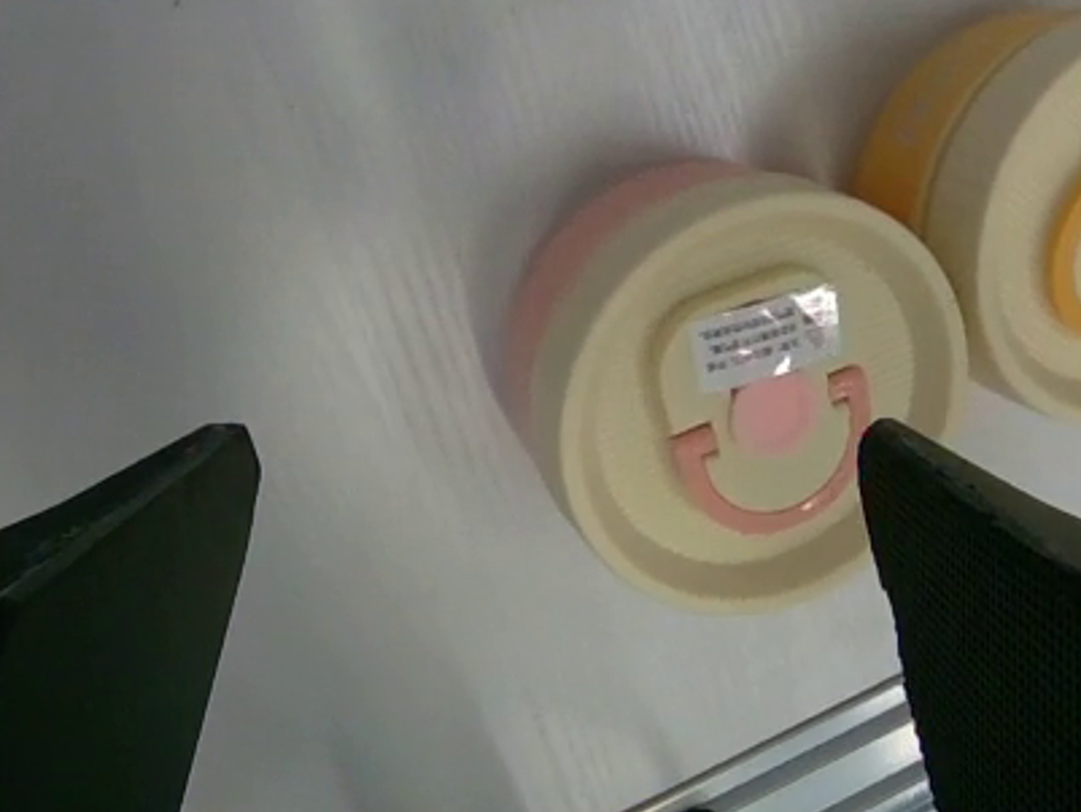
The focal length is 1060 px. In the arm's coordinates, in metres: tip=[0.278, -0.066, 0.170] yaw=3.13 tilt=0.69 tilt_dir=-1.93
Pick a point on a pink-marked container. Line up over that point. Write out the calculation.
Pink-marked container: at (715, 327)
Going straight down, the gripper lands at: (404, 256)
Gap right in the image ≈ 0.067 m
Gap up in the image ≈ -0.010 m
Image right, in the arm's axes = (cos(yaw), sin(yaw)) = (cos(3.13), sin(3.13)) = (-1.000, 0.012)
Image up, in the arm's axes = (-sin(yaw), cos(yaw)) = (-0.012, -1.000)
Move = gap right × image right + gap up × image up = 0.067 × (-1.000, 0.012) + (-0.010) × (-0.012, -1.000) = (-0.067, 0.011) m
Target = tip + move = (0.278, -0.066) + (-0.067, 0.011) = (0.211, -0.055) m
Length of the move = √((-0.067)² + 0.011²) = 0.068 m
Already lined up (within 0.02 m)? 0.068 ≥ 0.02, so no
